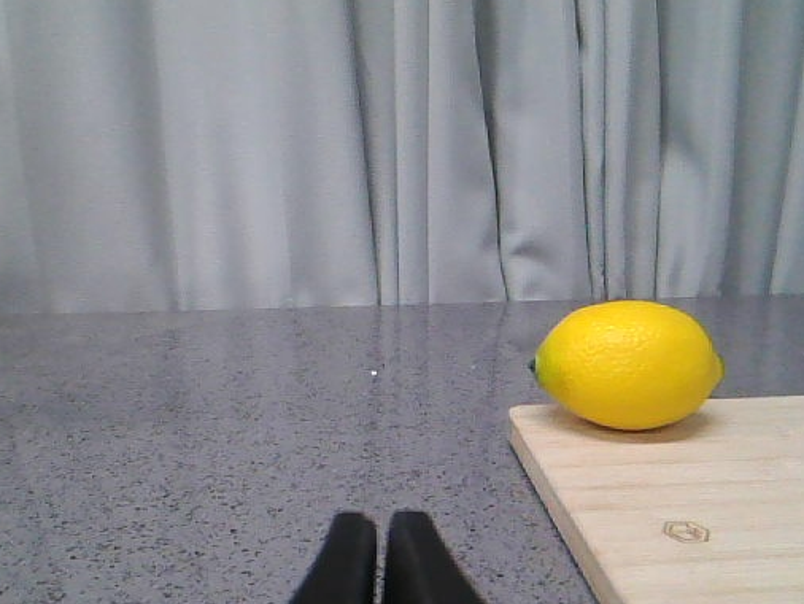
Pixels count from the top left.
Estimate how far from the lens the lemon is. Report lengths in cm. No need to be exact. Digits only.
36
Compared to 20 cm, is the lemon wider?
Nope.
